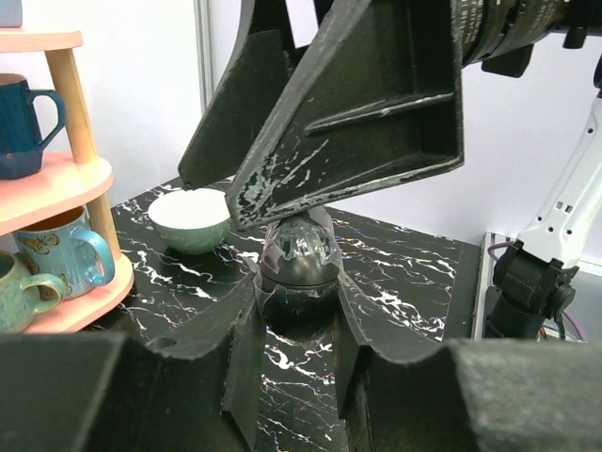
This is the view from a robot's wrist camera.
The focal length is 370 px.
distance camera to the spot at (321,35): 11 centimetres
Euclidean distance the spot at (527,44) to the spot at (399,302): 45 centimetres
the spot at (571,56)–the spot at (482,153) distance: 21 centimetres
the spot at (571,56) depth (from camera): 62 centimetres
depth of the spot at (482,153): 74 centimetres
